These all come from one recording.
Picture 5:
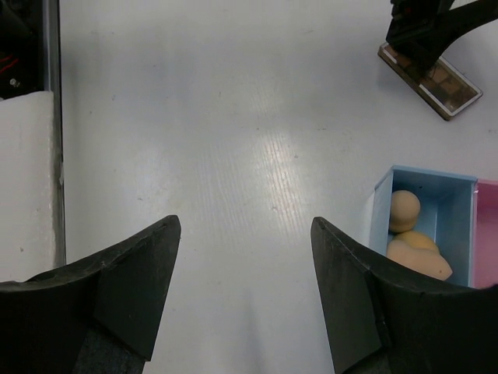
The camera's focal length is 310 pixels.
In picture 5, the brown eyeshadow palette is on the right.
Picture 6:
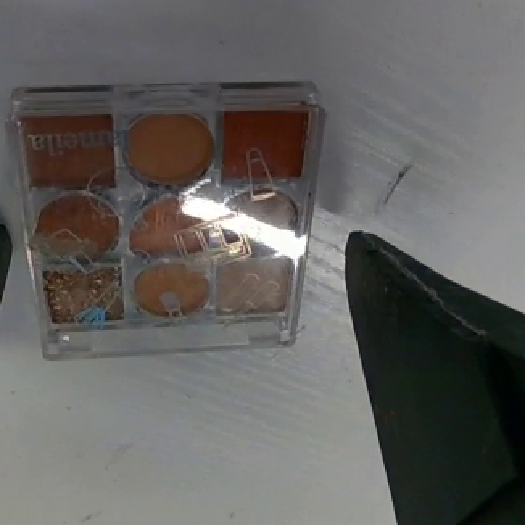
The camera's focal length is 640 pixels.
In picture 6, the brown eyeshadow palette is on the left.
